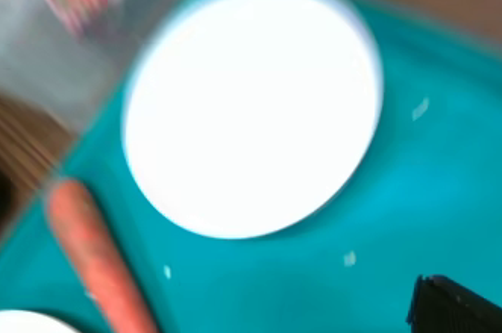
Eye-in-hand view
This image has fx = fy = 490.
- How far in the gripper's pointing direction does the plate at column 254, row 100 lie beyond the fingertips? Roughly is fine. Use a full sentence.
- The forward distance from the fingertips along the gripper's axis to the plate at column 254, row 100 is 174 mm.
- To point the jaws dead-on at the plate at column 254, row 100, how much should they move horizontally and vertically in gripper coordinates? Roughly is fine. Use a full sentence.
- It's 28 mm to the right and 29 mm down in the gripper's frame.
